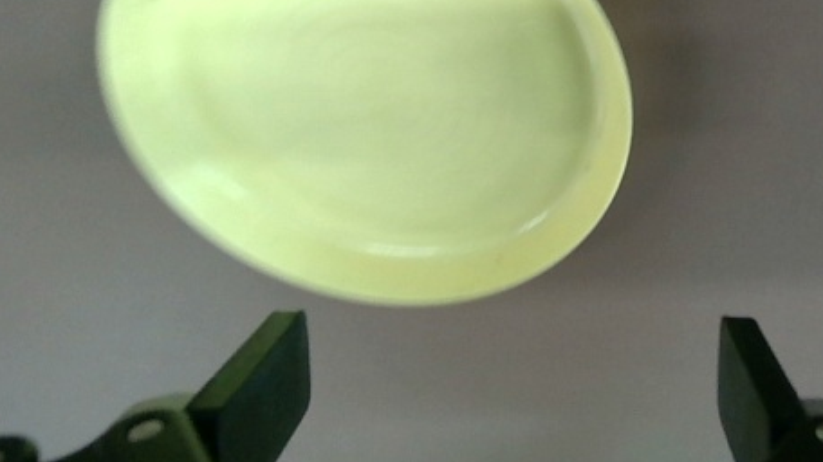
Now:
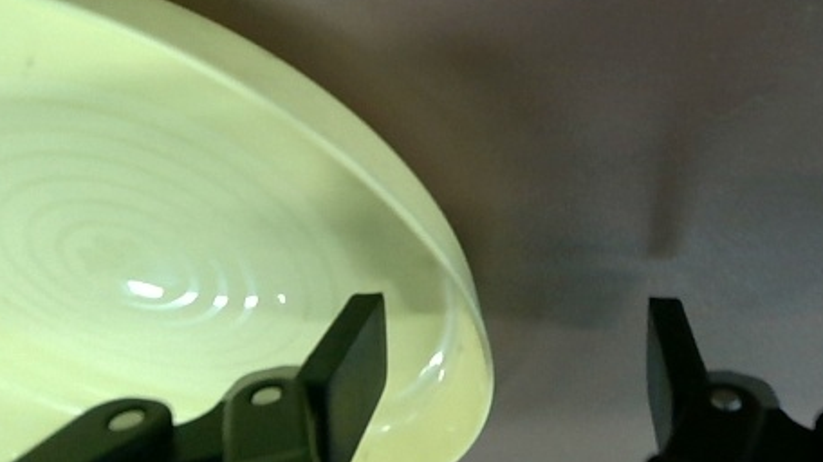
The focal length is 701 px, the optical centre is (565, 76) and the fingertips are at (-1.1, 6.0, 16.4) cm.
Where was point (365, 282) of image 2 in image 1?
[535, 97]
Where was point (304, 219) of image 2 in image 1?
[503, 37]
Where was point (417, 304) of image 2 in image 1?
[568, 123]
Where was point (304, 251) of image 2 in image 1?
[498, 67]
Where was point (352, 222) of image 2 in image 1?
[539, 34]
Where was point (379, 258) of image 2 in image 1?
[551, 74]
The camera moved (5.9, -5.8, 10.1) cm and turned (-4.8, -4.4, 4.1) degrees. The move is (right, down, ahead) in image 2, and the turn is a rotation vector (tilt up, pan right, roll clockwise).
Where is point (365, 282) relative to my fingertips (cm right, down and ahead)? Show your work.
In image 1: (535, 97)
Lens distortion: small
Corrected for the turn = (535, 97) rotated by (4.8, 4.4, -4.1) degrees = (588, 38)
Parallax in y = 38 - 282 = -244 px
Pixels from centre = 38 - 76 = -38 px
Depth = (focal length * move down - pixels from centre * move ahead) / parallax = (701 * (-5.8) - (-38) * 10.1) / (-244) = (-4065.8 - (-383.8)) / (-244) = -3682 / (-244) = 15.1 cm
Right of the camera = (x - centre x) * depth / focal length = (365 - 565) * 15.1 / 701 = -4.3 cm
Down from the camera = (y - centre y) * depth / focal length = (282 - 76) * 15.1 / 701 = 4.4 cm
Offset = (right, down, depth) - fingertips = (-4.3, 4.4, 15.1) - (-1.1, 6.0, 16.4) = (-3.2, -1.6, -1.3) cm
Is that point where the fingertips would close? maybe
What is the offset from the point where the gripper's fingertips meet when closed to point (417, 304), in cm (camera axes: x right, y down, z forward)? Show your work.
In image 1: (568, 123)
Lens distortion: small
Corrected for the turn = (568, 123) rotated by (4.8, 4.4, -4.1) degrees = (623, 62)
Parallax in y = 62 - 304 = -242 px
Pixels from centre = 62 - 76 = -14 px
Depth = (focal length * move down - pixels from centre * move ahead) / parallax = (701 * (-5.8) - (-14) * 10.1) / (-242) = (-4065.8 - (-141.4)) / (-242) = -3924.4 / (-242) = 16.2 cm
Right of the camera = (x - centre x) * depth / focal length = (417 - 565) * 16.2 / 701 = -3.4 cm
Down from the camera = (y - centre y) * depth / focal length = (304 - 76) * 16.2 / 701 = 5.3 cm
Offset = (right, down, depth) - fingertips = (-3.4, 5.3, 16.2) - (-1.1, 6.0, 16.4) = (-2.3, -0.7, -0.2) cm
Is that point where the fingertips would close? maybe
